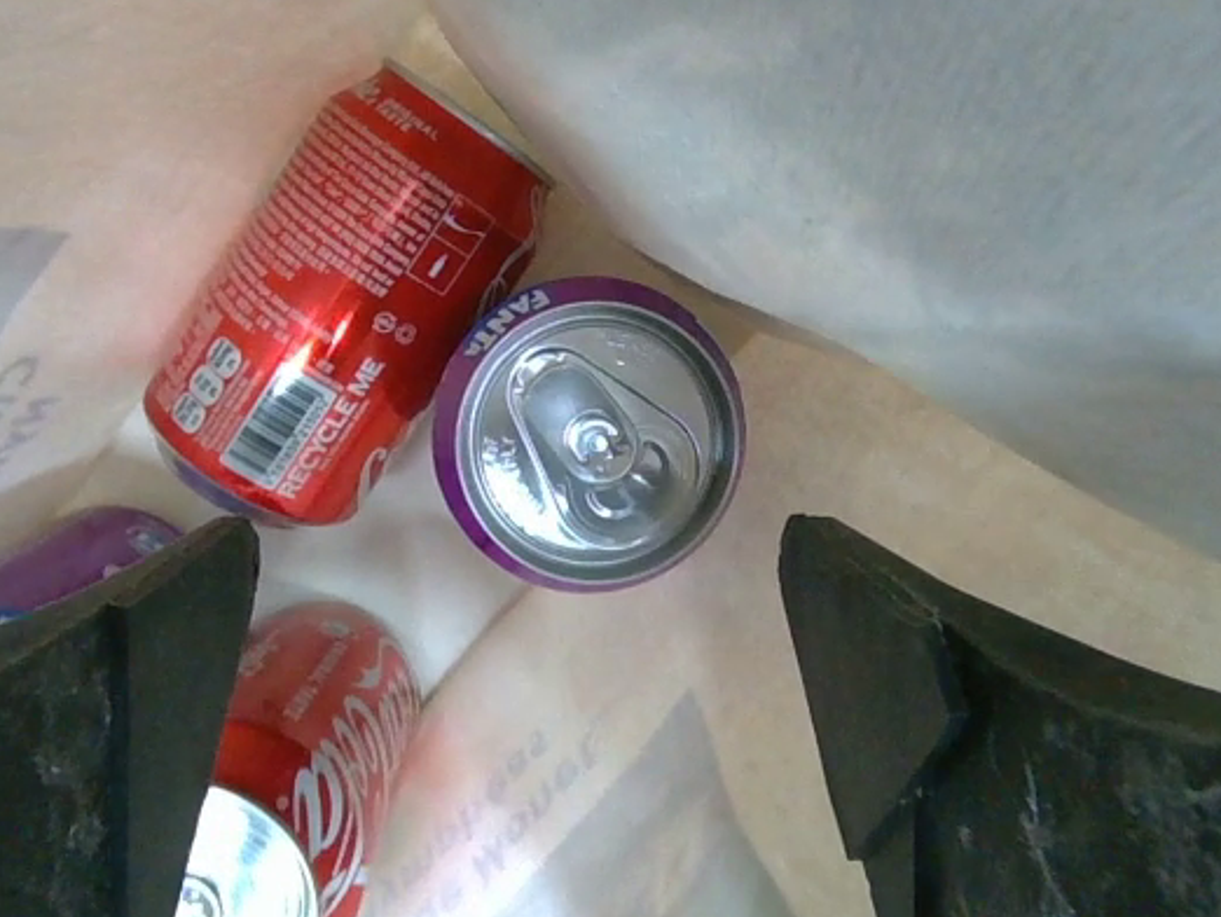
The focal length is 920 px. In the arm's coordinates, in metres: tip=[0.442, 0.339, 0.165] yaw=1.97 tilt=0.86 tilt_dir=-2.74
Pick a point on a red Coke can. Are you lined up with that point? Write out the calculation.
Red Coke can: at (326, 705)
Going straight down, the gripper lands at: (522, 510)
Offset right in the image ≈ -0.048 m
Offset up in the image ≈ -0.051 m
Image right, in the arm's axes = (cos(yaw), sin(yaw)) = (cos(1.97), sin(1.97)) = (-0.389, 0.921)
Image up, in the arm's axes = (-sin(yaw), cos(yaw)) = (-0.921, -0.389)
Move = offset right * image right + offset up * image up = -0.048 * (-0.389, 0.921) + (-0.051) * (-0.921, -0.389) = (0.066, -0.024) m
Goal = tip + move = (0.442, 0.339) + (0.066, -0.024) = (0.508, 0.315) m
Distance to move = sqrt(0.066^2 + (-0.024)^2) = 0.070 m
Lined up (within 0.02 m)? 0.070 >= 0.02, so no
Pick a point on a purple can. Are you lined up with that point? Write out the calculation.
Purple can: at (590, 403)
Going straight down, the gripper lands at: (522, 510)
Offset right in the image ≈ 0.013 m
Offset up in the image ≈ 0.021 m
Image right, in the arm's axes = (cos(yaw), sin(yaw)) = (cos(1.97), sin(1.97)) = (-0.389, 0.921)
Image up, in the arm's axes = (-sin(yaw), cos(yaw)) = (-0.921, -0.389)
Move = offset right * image right + offset up * image up = 0.013 * (-0.389, 0.921) + 0.021 * (-0.921, -0.389) = (-0.024, 0.004) m
Goal = tip + move = (0.442, 0.339) + (-0.024, 0.004) = (0.418, 0.343) m
Distance to move = sqrt((-0.024)^2 + 0.004^2) = 0.024 m
Lined up (within 0.02 m)? 0.024 >= 0.02, so no
